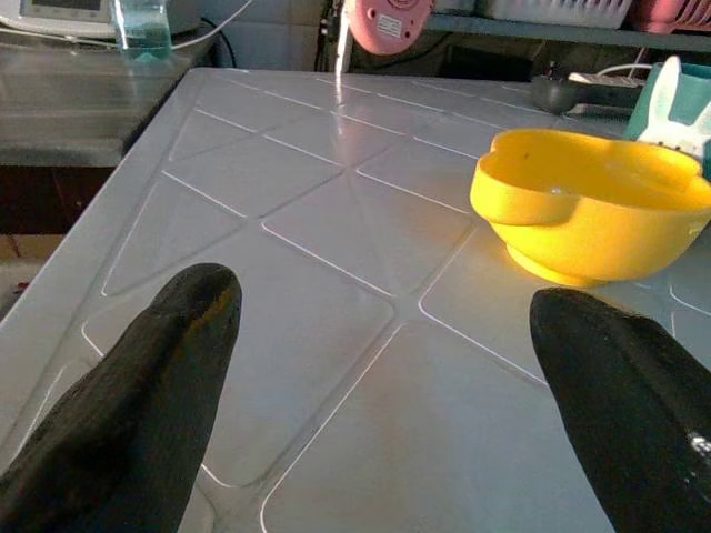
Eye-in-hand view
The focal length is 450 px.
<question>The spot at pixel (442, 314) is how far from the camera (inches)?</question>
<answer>7.8 inches.</answer>
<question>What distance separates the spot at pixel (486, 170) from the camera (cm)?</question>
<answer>23.0 centimetres.</answer>
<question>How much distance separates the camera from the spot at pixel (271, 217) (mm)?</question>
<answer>258 millimetres.</answer>
